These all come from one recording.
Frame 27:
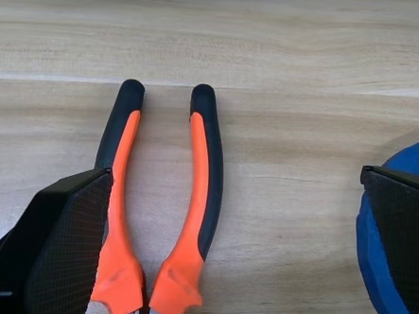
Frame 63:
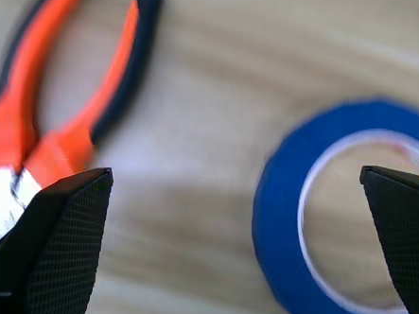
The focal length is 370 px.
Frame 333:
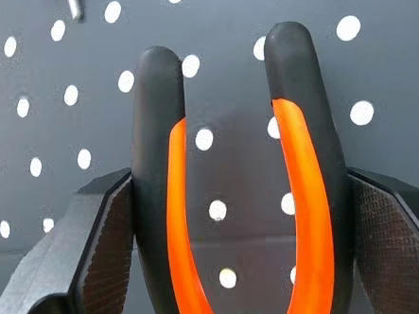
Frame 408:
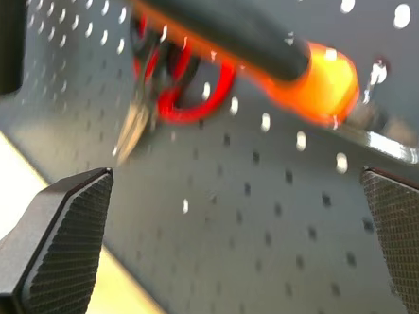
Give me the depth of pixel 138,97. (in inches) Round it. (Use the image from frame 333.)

about 4 in

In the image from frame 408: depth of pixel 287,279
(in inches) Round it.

about 9 in

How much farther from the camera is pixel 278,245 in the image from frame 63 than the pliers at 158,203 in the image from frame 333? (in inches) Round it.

3 in

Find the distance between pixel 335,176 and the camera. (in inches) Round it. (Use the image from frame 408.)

about 7 in

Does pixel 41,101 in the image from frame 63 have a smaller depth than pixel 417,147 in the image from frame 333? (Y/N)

N

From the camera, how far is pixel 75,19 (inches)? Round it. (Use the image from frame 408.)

about 12 in

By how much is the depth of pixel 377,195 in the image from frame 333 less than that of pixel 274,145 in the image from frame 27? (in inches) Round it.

4 in

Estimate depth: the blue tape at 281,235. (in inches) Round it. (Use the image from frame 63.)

about 7 in

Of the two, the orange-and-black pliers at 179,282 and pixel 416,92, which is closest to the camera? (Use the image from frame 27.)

the orange-and-black pliers at 179,282

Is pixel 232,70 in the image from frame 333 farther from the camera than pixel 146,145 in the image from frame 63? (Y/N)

N

